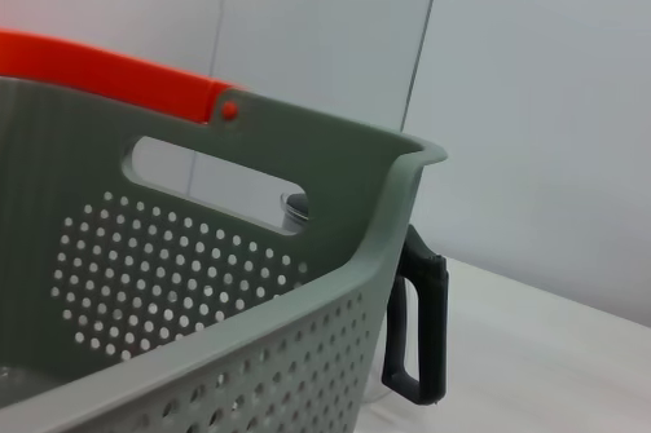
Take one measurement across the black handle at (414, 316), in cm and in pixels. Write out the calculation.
True span ≈ 10.5 cm
Endpoints: (413, 402), (416, 233)
Span in the image = √((416 − 413)² + (402 − 233)²) = 169 px
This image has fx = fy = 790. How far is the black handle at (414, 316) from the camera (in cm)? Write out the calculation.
Distance from the camera = focal length × true span / span in the image = 790 × 10.5 / 169 = 49.1 cm
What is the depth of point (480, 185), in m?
0.918
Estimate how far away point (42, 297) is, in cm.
43.4
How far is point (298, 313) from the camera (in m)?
0.214
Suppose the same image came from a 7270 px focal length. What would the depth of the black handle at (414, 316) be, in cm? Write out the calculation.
Distance from the camera = focal length × true span / span in the image = 7270 × 10.5 / 169 = 451.7 cm
